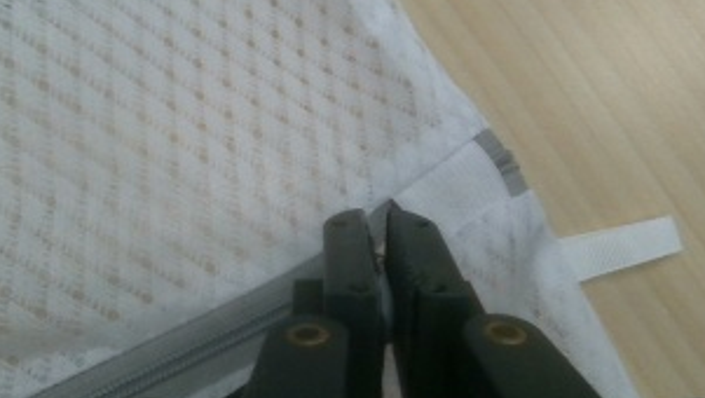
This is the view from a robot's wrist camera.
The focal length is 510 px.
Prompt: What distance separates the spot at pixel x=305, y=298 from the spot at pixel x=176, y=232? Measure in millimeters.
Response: 46 mm

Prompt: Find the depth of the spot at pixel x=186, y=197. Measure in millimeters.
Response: 117 mm

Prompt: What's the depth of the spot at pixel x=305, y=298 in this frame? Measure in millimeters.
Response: 83 mm

